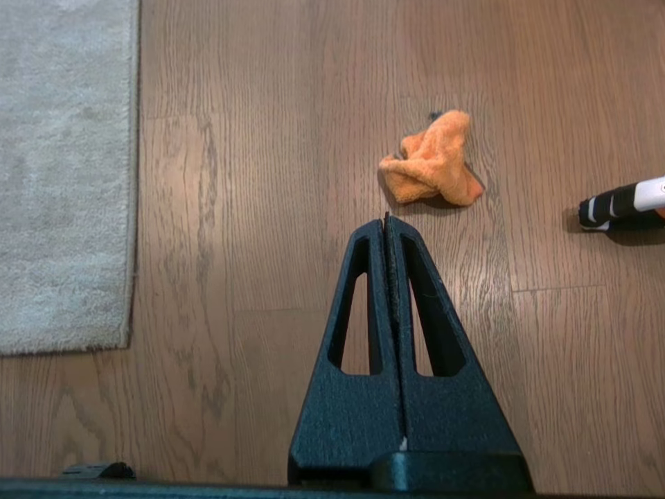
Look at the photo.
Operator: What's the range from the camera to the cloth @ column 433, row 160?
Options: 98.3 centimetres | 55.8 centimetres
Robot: 55.8 centimetres
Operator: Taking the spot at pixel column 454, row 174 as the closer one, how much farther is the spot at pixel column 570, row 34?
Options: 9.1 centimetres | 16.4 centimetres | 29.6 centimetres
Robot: 9.1 centimetres
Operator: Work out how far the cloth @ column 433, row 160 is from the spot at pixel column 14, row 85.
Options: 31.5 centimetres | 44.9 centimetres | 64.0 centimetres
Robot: 64.0 centimetres
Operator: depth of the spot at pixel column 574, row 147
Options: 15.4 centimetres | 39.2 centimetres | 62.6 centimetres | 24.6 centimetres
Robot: 62.6 centimetres
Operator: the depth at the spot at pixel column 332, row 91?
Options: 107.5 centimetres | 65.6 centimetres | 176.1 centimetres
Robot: 65.6 centimetres
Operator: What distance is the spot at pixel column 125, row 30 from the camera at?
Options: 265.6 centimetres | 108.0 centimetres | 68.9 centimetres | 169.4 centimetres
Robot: 68.9 centimetres
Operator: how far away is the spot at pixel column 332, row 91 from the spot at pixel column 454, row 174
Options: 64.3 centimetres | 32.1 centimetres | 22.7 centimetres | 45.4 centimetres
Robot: 22.7 centimetres
